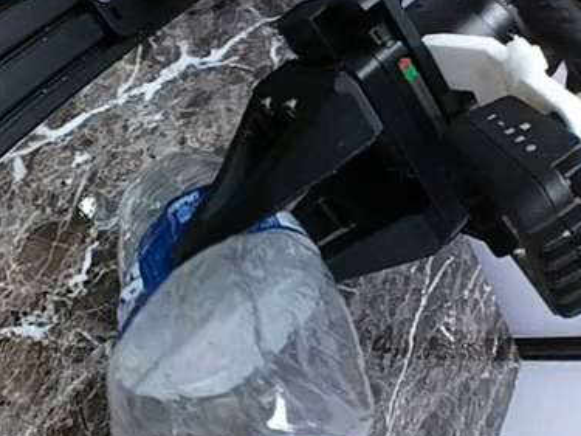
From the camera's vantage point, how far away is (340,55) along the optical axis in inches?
6.24

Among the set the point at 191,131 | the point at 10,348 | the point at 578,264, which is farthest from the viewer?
the point at 191,131

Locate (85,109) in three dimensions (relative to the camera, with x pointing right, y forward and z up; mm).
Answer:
(-127, 310, 68)

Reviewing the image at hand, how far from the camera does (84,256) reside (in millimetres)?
300

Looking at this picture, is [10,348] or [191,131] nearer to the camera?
[10,348]

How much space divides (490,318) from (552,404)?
0.199 metres

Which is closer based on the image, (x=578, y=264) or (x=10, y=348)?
(x=578, y=264)

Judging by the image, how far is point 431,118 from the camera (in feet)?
0.513

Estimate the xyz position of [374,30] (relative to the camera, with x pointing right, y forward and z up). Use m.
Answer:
(0.026, 0.150, 0.055)

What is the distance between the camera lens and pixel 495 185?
4.09 inches

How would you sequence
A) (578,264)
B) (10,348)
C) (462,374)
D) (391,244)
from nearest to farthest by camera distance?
(578,264), (391,244), (10,348), (462,374)

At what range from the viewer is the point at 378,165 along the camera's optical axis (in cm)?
18.3

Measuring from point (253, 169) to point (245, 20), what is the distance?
0.293m

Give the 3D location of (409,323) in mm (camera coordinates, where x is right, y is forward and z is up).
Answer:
(127, 546, -110)

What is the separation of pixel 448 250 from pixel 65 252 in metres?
0.460

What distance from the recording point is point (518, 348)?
2.703 ft

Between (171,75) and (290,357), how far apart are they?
0.291 meters

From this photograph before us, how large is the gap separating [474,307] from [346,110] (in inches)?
22.98

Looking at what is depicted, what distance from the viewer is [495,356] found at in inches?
27.75

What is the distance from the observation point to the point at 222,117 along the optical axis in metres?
0.390

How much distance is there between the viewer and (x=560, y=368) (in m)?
0.770

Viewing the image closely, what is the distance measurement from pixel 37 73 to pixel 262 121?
194mm

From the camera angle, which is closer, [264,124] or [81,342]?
[264,124]
